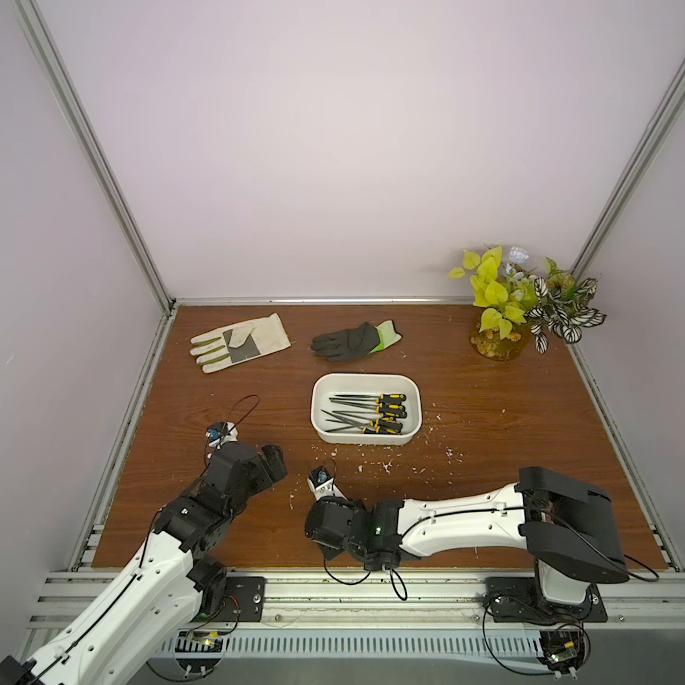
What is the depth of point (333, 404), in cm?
101.7
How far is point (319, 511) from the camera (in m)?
0.628
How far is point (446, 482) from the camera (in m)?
0.895
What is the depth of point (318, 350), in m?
1.111
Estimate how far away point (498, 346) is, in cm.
110.0
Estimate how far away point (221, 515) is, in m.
0.620
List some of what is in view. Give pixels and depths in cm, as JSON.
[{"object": "amber glass plant vase", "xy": [488, 343], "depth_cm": 109.7}, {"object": "black green work glove", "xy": [355, 342], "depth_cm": 112.7}, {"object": "artificial green leafy plant", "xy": [503, 302], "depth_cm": 94.1}, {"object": "beige grey work glove", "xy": [216, 349], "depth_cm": 112.5}]
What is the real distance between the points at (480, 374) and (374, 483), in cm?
41.1
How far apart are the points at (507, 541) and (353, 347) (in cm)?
69.6
